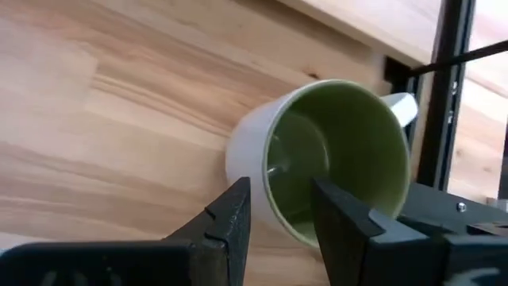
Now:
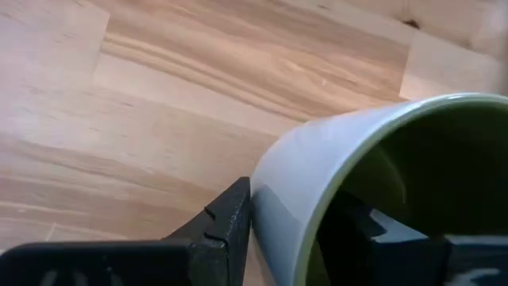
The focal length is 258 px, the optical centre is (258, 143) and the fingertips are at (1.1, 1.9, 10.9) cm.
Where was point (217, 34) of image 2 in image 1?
[178, 78]
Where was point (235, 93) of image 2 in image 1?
[193, 121]
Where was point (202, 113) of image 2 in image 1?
[168, 134]
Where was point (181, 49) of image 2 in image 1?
[152, 88]
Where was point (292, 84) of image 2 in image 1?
[234, 116]
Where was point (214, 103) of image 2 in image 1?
[177, 128]
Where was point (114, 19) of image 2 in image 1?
[102, 64]
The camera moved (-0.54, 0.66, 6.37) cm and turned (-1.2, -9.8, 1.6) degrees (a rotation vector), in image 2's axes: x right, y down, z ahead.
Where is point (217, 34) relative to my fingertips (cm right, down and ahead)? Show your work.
In image 1: (178, 78)
Lens distortion: small
With the camera's turn undone = (178, 78) rotated by (1.2, 9.8, -1.6) degrees = (222, 76)
Shift in y = 76 - 34 = 42 px
Pixels from centre = 76 - 143 = -67 px
Depth = (focal length × move down - pixels from centre × move ahead) / shift = (258 × 0.66 - (-67) × 6.37) / 42 = (170.28 - (-426.79)) / 42 = 597.07 / 42 = 14.2 cm
Right of the camera = (x - centre x) × depth / focal length = (217 - 258) × 14.2 / 258 = -2.3 cm
Down from the camera = (y - centre y) × depth / focal length = (34 - 143) × 14.2 / 258 = -6.0 cm
Offset = (right, down, depth) - fingertips = (-2.3, -6.0, 14.2) - (1.1, 1.9, 10.9) = (-3.4, -7.9, 3.3) cm
Between the fingers? no
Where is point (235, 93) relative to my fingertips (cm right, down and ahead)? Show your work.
In image 1: (193, 121)
Lens distortion: small
With the camera's turn undone = (193, 121) rotated by (1.2, 9.8, -1.6) degrees = (238, 117)
Shift in y = 117 - 93 = 24 px
Pixels from centre = 117 - 143 = -26 px
Depth = (focal length × move down - pixels from centre × move ahead) / shift = (258 × 0.66 - (-26) × 6.37) / 24 = (170.28 - (-165.62)) / 24 = 335.9 / 24 = 14.0 cm
Right of the camera = (x - centre x) × depth / focal length = (235 - 258) × 14.0 / 258 = -1.2 cm
Down from the camera = (y - centre y) × depth / focal length = (93 - 143) × 14.0 / 258 = -2.7 cm
Offset = (right, down, depth) - fingertips = (-1.2, -2.7, 14.0) - (1.1, 1.9, 10.9) = (-2.3, -4.6, 3.1) cm
Between the fingers? no
